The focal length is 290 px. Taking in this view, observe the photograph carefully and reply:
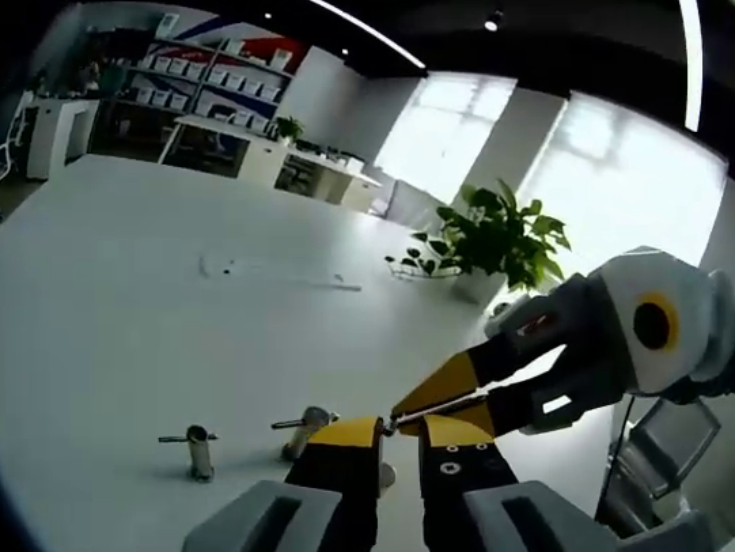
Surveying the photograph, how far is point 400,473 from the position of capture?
226 millimetres

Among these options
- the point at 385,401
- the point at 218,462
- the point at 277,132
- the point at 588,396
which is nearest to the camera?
the point at 588,396

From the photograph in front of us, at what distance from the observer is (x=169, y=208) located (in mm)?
479

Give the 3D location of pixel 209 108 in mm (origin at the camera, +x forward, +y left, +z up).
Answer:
(3726, 2716, 2836)

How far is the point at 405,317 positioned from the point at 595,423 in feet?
1.761

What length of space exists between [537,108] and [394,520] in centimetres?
329.9

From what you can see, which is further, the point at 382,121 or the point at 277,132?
the point at 382,121

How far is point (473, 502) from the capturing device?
49 millimetres

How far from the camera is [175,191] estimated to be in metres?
0.572

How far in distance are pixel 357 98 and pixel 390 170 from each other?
2.299 metres

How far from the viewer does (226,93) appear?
3.732 metres

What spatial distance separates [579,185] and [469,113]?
5.746 ft

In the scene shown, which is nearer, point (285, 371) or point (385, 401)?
point (285, 371)

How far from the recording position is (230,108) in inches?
154.08

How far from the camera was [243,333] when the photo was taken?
309 mm

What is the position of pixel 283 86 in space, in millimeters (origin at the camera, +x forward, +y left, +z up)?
(4166, 1566, 3364)

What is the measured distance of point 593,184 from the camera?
6.161 feet

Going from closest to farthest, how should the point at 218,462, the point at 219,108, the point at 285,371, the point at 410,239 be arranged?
the point at 218,462
the point at 285,371
the point at 410,239
the point at 219,108

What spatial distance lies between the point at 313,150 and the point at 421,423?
3.864m

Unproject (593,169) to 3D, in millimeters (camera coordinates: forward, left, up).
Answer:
(1876, -1993, 1009)

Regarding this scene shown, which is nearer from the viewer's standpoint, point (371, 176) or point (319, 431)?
point (319, 431)

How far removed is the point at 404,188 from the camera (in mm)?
1676

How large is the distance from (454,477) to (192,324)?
1.014 feet
